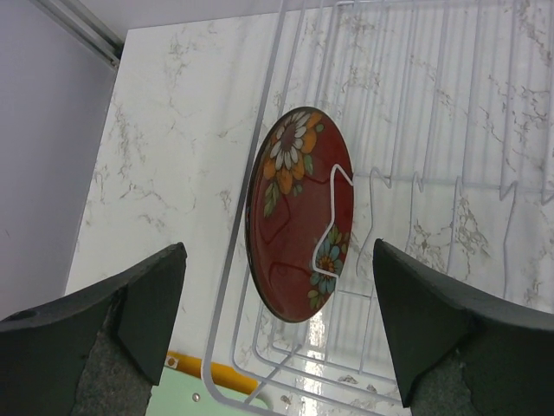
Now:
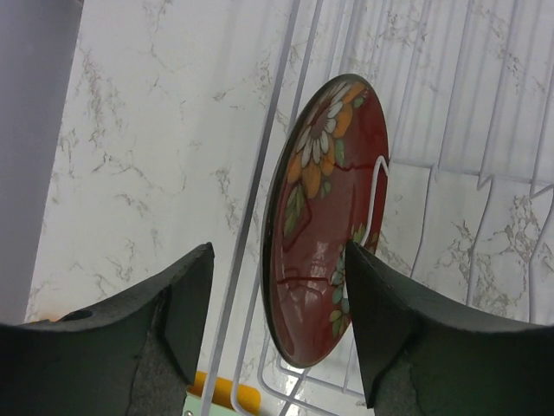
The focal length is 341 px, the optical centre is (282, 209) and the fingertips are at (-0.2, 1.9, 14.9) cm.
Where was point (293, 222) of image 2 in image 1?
[270, 208]
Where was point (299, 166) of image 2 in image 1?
[274, 169]
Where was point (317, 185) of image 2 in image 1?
[290, 185]
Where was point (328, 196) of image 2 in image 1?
[300, 195]
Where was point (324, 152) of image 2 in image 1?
[294, 162]
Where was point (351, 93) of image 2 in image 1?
[312, 120]
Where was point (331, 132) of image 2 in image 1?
[300, 148]
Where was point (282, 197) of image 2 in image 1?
[259, 189]
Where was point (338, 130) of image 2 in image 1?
[306, 147]
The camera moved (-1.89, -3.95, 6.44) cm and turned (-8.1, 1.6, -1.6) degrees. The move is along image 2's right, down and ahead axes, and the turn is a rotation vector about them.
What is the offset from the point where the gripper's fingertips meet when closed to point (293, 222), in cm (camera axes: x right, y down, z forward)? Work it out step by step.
Match in image 1: (270, 208)
Lens distortion: small
Corrected for the turn = (270, 208) rotated by (8.1, -1.6, 1.6) degrees = (261, 159)
Parallax in y = 159 - 222 = -63 px
Pixels from centre = 159 - 209 = -50 px
Depth = (focal length · move down - pixels from centre · move ahead) / parallax = (341 · (-3.95) - (-50) · 6.44) / (-63) = (-1346.95 - (-322)) / (-63) = -1024.95 / (-63) = 16.3 cm
Right of the camera = (x - centre x) · depth / focal length = (293 - 282) · 16.3 / 341 = 0.5 cm
Down from the camera = (y - centre y) · depth / focal length = (222 - 209) · 16.3 / 341 = 0.6 cm
Offset = (right, down, depth) - fingertips = (0.5, 0.6, 16.3) - (-0.2, 1.9, 14.9) = (0.7, -1.3, 1.4) cm
Between the fingers? no
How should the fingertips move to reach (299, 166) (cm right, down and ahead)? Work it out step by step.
Match in image 1: (274, 169)
Lens distortion: small
Corrected for the turn = (274, 169) rotated by (8.1, -1.6, 1.6) degrees = (266, 119)
Parallax in y = 119 - 166 = -47 px
Pixels from centre = 119 - 209 = -90 px
Depth = (focal length · move down - pixels from centre · move ahead) / parallax = (341 · (-3.95) - (-90) · 6.44) / (-47) = (-1346.95 - (-579.6)) / (-47) = -767.35 / (-47) = 16.3 cm
Right of the camera = (x - centre x) · depth / focal length = (299 - 282) · 16.3 / 341 = 0.8 cm
Down from the camera = (y - centre y) · depth / focal length = (166 - 209) · 16.3 / 341 = -2.1 cm
Offset = (right, down, depth) - fingertips = (0.8, -2.1, 16.3) - (-0.2, 1.9, 14.9) = (1.0, -4.0, 1.4) cm
Between the fingers? no
